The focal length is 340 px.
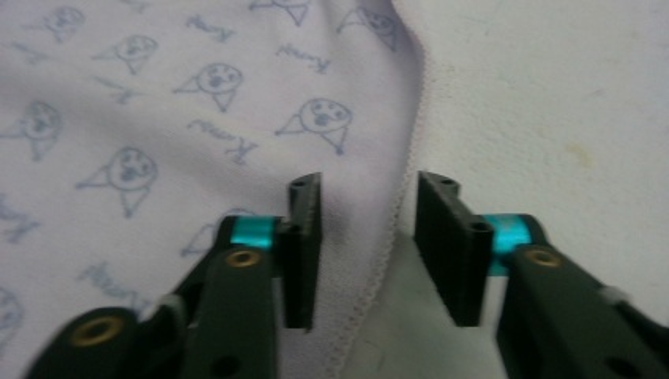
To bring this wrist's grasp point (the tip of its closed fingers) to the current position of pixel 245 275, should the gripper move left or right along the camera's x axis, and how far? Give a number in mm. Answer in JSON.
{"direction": "left", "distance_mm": 25}

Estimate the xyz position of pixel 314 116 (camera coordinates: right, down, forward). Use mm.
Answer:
(-7, -29, 135)

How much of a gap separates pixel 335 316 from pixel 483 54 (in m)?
0.13

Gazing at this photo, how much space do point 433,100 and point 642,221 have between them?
0.08 metres

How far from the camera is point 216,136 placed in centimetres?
11.7

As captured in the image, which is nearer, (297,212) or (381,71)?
(297,212)

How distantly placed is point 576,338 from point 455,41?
139 mm

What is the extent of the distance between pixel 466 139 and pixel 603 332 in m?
0.09

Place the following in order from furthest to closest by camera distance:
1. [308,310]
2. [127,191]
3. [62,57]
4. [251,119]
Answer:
[62,57] → [251,119] → [127,191] → [308,310]

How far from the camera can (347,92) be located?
0.14 meters

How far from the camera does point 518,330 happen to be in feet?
0.21

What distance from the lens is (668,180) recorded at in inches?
4.54

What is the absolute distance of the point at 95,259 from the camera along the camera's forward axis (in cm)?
9.6

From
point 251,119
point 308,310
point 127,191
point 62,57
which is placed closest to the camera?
point 308,310

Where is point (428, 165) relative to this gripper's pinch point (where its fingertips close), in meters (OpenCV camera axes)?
(0.023, -0.017, 0.003)

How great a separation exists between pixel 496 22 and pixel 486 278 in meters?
0.14

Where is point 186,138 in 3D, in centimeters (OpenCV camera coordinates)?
(-5.0, -1.8, 11.7)

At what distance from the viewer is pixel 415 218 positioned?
0.313 feet

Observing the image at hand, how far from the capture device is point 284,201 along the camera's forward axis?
0.348 ft

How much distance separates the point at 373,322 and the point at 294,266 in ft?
0.09

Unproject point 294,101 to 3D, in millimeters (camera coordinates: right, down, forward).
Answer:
(-16, -36, 139)

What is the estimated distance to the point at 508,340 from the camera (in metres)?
0.07

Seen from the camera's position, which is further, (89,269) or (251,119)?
(251,119)

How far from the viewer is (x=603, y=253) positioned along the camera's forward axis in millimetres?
104

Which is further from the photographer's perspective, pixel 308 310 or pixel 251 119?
pixel 251 119

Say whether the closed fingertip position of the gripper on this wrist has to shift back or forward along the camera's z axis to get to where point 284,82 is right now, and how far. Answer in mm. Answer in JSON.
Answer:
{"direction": "forward", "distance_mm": 29}

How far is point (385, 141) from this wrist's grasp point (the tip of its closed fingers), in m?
0.03
